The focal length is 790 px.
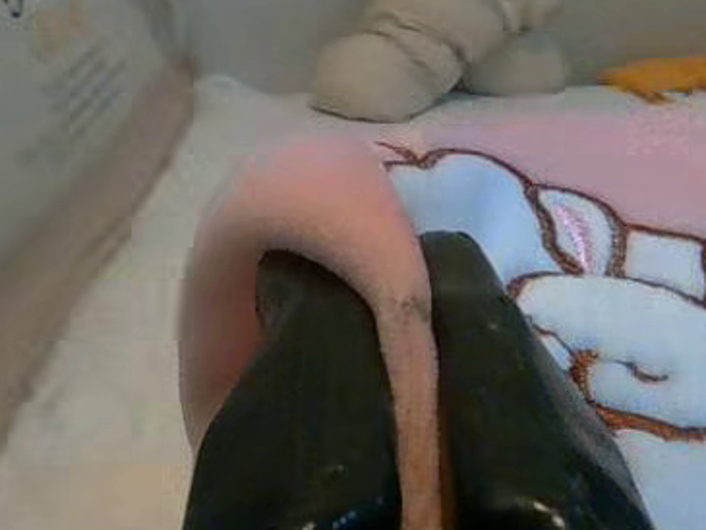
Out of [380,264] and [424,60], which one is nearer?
[380,264]

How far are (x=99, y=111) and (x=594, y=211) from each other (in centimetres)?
81.2

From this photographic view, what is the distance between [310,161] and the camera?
0.092 metres

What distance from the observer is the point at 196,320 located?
0.107 metres

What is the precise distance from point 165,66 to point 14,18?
1.661 ft

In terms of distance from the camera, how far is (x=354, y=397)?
0.064 m

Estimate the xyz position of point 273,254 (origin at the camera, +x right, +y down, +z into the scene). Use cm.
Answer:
(-0.9, -0.1, 8.7)

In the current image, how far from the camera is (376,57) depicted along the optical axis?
1160mm

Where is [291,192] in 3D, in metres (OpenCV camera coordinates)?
(-0.007, -0.008, 0.086)

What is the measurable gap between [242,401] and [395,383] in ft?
0.042

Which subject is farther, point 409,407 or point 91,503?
point 91,503

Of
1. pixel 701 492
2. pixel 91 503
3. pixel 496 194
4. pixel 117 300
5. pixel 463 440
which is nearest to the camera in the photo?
pixel 463 440

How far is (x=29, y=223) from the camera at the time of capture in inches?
25.99

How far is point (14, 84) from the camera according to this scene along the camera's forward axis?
0.655m

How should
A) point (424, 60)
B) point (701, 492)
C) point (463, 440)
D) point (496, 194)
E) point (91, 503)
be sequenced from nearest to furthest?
point (463, 440)
point (701, 492)
point (496, 194)
point (91, 503)
point (424, 60)

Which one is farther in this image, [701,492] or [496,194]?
[496,194]

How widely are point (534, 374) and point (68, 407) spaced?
21.28 inches

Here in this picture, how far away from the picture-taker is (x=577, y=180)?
0.418 ft

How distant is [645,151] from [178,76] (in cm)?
118.7

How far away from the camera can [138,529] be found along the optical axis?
458 millimetres

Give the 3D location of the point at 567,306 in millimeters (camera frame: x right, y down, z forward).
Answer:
(29, 6, 108)

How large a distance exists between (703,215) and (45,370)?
1.832ft

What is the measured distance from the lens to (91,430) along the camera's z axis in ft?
1.751
